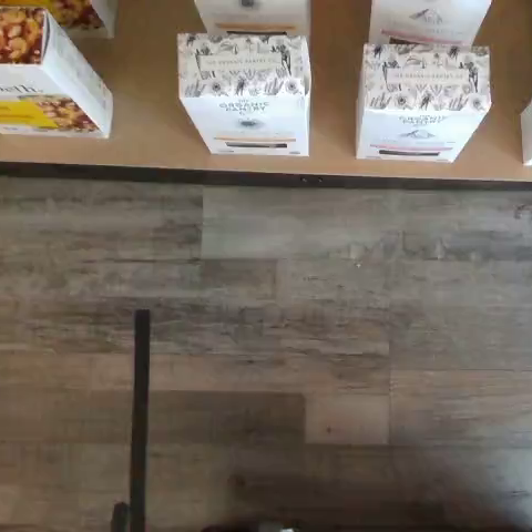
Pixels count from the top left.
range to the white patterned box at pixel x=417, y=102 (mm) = 640
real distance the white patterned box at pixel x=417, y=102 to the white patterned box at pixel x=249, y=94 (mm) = 160
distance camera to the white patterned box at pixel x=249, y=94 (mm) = 636
